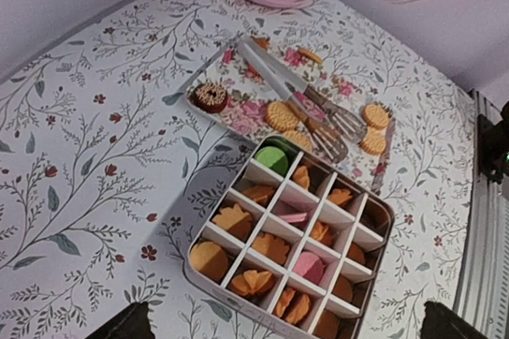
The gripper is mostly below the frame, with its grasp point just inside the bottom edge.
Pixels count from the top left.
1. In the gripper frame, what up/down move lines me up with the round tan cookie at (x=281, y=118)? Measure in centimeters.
Down by 4.3 cm
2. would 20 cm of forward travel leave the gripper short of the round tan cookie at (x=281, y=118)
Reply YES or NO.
YES
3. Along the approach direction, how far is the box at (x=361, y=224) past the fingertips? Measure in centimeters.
21.9 cm
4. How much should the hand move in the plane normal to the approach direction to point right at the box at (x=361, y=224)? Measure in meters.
Right by 0.083 m / down by 0.122 m
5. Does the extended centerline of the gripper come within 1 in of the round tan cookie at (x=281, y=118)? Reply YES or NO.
NO
